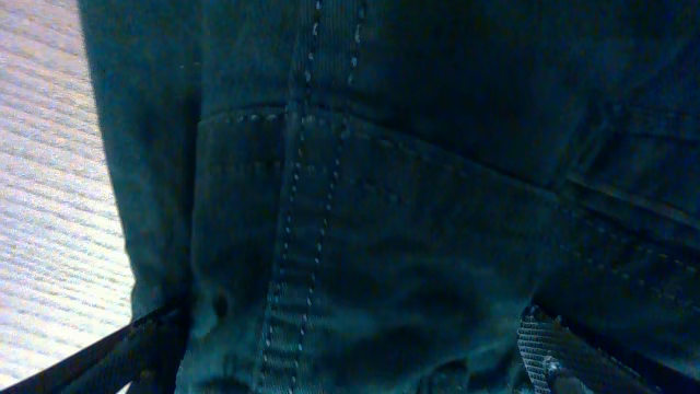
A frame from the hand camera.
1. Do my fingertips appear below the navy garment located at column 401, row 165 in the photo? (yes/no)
Yes
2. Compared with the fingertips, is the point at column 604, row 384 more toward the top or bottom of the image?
Bottom
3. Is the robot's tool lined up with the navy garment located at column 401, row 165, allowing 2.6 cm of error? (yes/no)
No
